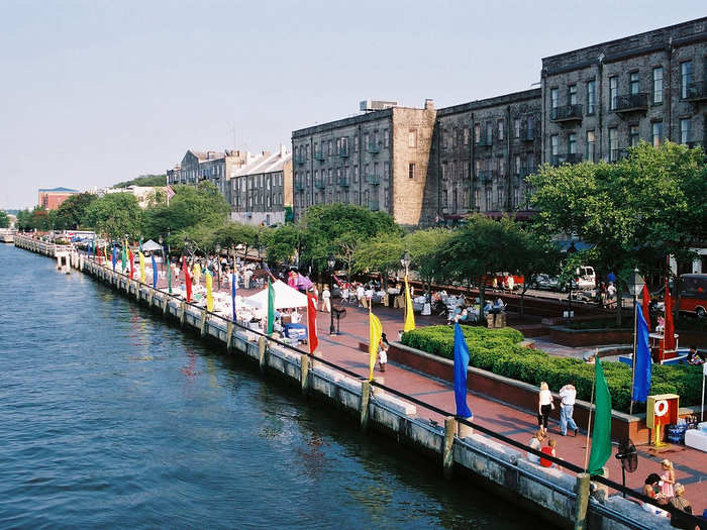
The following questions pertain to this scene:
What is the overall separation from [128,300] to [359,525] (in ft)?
175

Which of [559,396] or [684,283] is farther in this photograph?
[684,283]

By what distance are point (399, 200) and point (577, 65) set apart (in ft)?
87.4

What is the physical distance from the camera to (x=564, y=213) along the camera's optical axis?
3481 cm

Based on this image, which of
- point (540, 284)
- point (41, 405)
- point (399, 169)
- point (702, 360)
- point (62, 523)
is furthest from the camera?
point (399, 169)

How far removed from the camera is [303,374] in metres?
28.8

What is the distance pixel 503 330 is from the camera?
2936cm

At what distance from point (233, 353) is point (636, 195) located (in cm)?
2050

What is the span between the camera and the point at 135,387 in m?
32.2

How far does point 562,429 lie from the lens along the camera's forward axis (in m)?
20.1

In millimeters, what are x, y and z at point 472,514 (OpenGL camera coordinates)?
(2825, -5939, -18125)

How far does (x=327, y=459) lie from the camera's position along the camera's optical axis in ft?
73.7

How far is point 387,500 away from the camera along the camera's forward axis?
19328mm

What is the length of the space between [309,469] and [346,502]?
260 centimetres

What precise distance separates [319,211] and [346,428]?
3285 cm

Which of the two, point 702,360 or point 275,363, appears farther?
point 275,363

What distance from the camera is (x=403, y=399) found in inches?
917

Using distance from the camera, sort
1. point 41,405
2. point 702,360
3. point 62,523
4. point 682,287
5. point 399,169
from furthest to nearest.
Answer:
1. point 399,169
2. point 682,287
3. point 41,405
4. point 702,360
5. point 62,523

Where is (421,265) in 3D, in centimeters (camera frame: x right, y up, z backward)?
(370, 0, -4131)

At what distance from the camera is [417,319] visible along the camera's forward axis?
41.2 metres

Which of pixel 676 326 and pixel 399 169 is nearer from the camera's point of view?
pixel 676 326

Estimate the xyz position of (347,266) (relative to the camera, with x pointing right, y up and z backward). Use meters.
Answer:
(-0.41, -0.07, -56.09)

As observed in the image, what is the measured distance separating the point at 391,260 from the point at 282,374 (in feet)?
50.4
